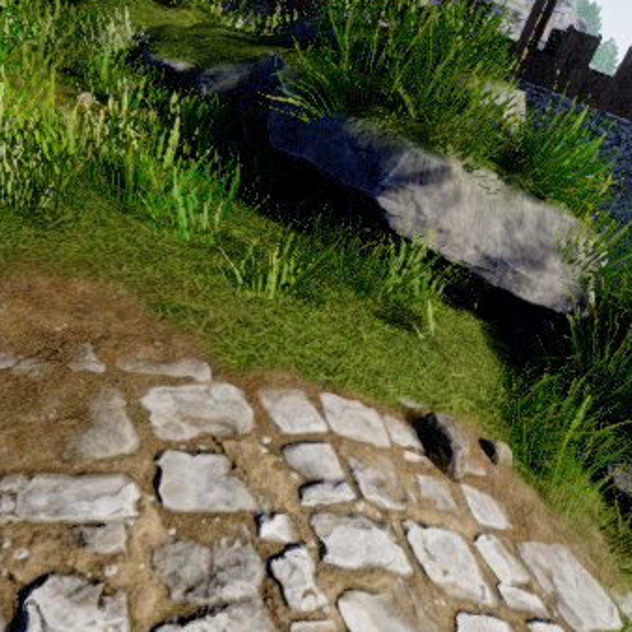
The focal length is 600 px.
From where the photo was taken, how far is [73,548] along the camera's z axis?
1786 mm

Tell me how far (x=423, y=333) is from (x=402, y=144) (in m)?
1.29

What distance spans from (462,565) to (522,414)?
1.72 meters

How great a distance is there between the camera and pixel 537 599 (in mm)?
2502

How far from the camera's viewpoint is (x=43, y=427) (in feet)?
6.87

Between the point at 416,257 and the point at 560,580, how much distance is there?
2302mm

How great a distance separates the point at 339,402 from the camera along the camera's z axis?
281cm

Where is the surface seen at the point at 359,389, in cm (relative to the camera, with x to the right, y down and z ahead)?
(23, 34, 300)

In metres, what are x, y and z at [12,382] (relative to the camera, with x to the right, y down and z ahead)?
(-1.03, 0.21, 2.21)

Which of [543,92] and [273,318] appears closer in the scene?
[273,318]

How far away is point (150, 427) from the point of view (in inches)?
88.5

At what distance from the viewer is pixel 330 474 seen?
236 cm

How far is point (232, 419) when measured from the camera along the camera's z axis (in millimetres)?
2414

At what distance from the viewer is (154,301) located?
9.49 ft

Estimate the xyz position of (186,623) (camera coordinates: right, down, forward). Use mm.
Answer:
(-326, 779, 1722)

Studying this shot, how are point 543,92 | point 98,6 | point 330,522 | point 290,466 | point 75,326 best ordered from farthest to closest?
point 543,92, point 98,6, point 75,326, point 290,466, point 330,522

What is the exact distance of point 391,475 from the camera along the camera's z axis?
258 centimetres

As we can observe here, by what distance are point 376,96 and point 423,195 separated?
103 centimetres

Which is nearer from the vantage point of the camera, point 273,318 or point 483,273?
point 273,318

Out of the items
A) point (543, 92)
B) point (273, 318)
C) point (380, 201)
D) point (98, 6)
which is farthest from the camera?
point (543, 92)

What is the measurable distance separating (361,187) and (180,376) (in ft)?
6.72

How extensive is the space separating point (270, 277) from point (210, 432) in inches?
45.4

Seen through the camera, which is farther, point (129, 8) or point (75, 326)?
point (129, 8)
